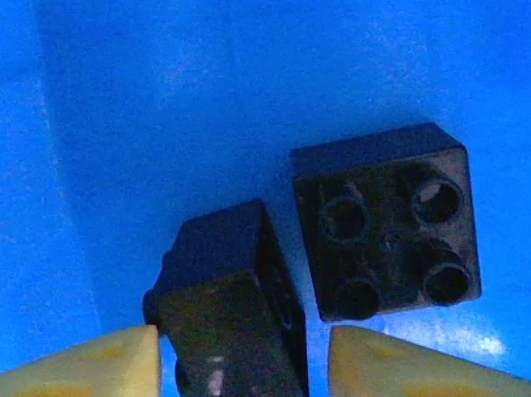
claw alignment to the small black block located at column 224, row 300 ... left 3 mm, up 14 mm
